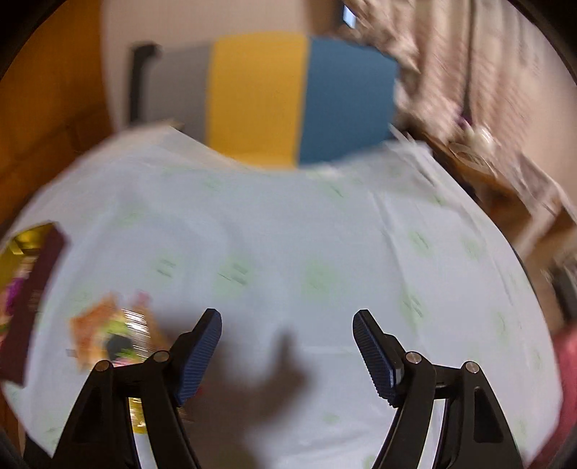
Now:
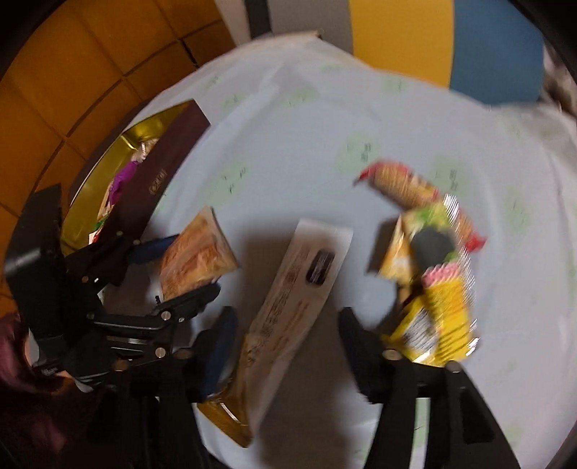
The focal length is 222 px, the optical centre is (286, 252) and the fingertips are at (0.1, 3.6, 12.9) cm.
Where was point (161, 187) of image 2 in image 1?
[35, 305]
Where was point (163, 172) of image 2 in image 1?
[35, 292]
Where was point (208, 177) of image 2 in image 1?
[65, 298]
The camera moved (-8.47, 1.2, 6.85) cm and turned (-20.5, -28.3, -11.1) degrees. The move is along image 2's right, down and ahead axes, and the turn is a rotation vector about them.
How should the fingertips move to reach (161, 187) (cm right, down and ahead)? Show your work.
In image 1: (35, 305)
Lens distortion: too large to triangulate
Depth: about 23.9 cm
Right of the camera: about -15.8 cm
Down from the camera: about -8.2 cm
From the fingertips = (right, down, depth) - fingertips = (-15.8, -8.2, 23.9) - (0.1, 3.6, 12.9) = (-15.9, -11.8, 11.0) cm
If I closed now, would that point be between the fingertips? no
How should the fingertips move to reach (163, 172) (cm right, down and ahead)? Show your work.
In image 1: (35, 292)
Lens distortion: too large to triangulate
Depth: about 23.7 cm
Right of the camera: about -15.6 cm
Down from the camera: about -10.1 cm
From the fingertips = (right, down, depth) - fingertips = (-15.6, -10.1, 23.7) - (0.1, 3.6, 12.9) = (-15.7, -13.7, 10.8) cm
If I closed now, would that point be between the fingertips? no
